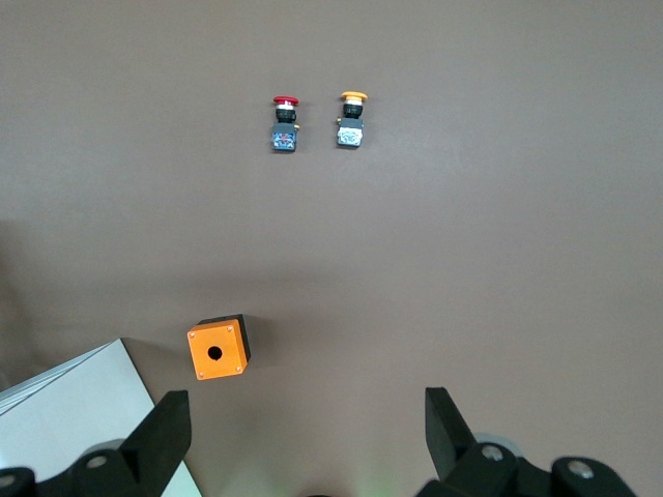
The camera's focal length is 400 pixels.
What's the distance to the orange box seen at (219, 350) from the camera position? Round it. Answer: Somewhere near 0.61 m.
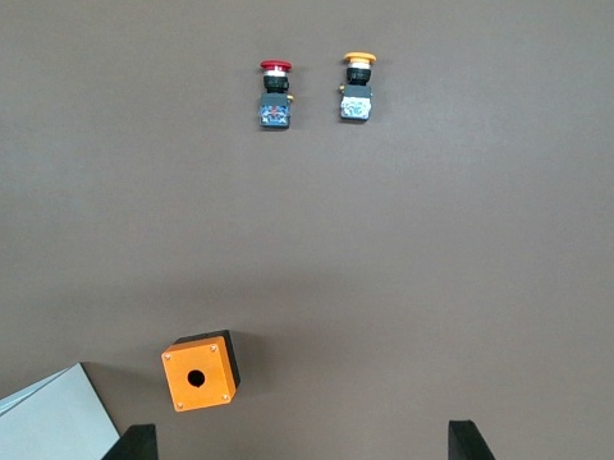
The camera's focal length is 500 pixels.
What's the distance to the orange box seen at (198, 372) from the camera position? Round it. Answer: Somewhere near 0.62 m.
